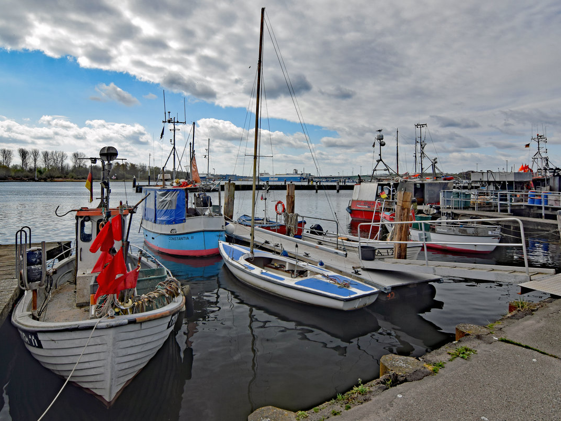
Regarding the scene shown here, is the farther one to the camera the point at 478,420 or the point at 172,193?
the point at 172,193

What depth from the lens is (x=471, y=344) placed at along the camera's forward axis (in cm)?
567

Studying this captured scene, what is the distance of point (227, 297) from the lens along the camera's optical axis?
11020 mm

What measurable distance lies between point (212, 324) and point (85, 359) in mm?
3978

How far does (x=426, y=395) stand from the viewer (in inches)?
165

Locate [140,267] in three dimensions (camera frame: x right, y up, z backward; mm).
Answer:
(-4266, -1745, -9604)

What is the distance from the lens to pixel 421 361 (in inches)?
204

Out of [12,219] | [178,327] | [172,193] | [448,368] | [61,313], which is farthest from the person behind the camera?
[12,219]

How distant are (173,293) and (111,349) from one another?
193 cm

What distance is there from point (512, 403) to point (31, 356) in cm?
898

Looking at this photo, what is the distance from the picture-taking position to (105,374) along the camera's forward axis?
16.8ft

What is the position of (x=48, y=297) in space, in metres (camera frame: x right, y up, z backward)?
(-4.98, -1.87, -6.67)

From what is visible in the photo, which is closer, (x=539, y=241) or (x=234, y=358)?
(x=234, y=358)

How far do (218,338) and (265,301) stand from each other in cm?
258

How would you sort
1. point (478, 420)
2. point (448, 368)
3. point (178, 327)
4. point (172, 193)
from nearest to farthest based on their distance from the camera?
point (478, 420) → point (448, 368) → point (178, 327) → point (172, 193)

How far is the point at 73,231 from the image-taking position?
24473 millimetres

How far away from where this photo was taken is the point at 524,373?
4613 millimetres

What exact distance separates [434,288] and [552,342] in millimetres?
5769

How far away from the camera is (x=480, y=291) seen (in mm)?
11445

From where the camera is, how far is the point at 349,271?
10.3 metres

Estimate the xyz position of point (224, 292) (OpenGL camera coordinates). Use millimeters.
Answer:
(-2045, -2968, -11528)

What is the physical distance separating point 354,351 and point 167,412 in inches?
159

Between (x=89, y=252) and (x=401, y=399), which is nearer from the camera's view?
(x=401, y=399)
